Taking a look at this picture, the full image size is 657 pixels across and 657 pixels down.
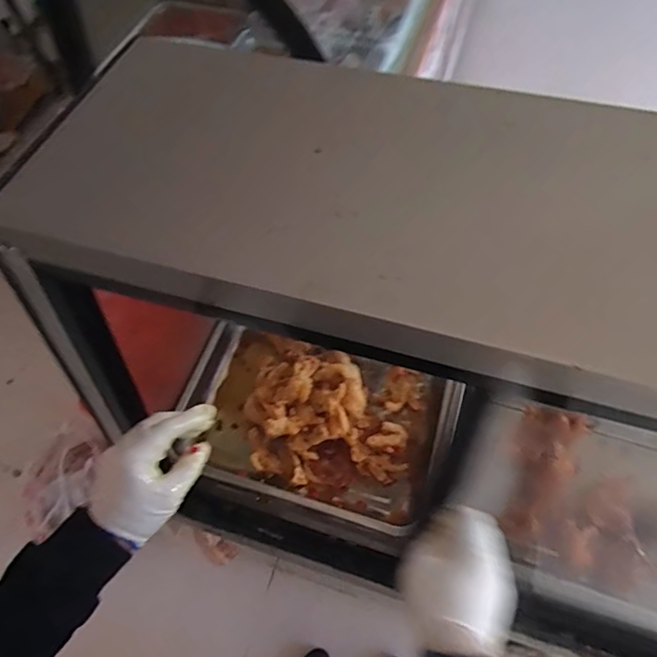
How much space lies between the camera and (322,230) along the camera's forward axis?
0.77m

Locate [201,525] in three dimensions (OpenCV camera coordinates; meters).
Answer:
(-0.185, 0.288, 0.737)

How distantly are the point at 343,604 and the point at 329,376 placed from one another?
2.845ft

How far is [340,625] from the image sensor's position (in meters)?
1.33

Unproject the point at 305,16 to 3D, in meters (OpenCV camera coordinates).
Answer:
(-0.064, -0.878, 1.422)

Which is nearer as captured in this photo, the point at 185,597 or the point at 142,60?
the point at 142,60

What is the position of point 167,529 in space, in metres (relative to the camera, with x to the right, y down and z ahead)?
(-0.397, 0.494, 1.241)

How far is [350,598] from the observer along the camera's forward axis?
1350 millimetres

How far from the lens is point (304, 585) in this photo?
4.426ft

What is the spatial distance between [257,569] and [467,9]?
246.2cm

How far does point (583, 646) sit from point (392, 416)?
375 millimetres

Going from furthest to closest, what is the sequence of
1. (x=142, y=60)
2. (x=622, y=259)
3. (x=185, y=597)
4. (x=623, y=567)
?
(x=185, y=597), (x=623, y=567), (x=142, y=60), (x=622, y=259)

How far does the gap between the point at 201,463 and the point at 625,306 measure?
460 mm

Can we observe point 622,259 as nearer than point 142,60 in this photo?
Yes

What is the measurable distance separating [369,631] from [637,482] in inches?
35.77

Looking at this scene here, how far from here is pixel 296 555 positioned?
71.4 centimetres

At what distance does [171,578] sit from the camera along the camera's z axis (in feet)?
4.18

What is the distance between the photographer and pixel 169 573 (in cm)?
127.3

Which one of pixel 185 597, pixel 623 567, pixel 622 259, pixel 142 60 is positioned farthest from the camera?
pixel 185 597

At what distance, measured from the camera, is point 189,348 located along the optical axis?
0.84 metres

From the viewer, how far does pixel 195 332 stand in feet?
2.70

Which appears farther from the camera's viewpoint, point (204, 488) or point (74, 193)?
point (204, 488)
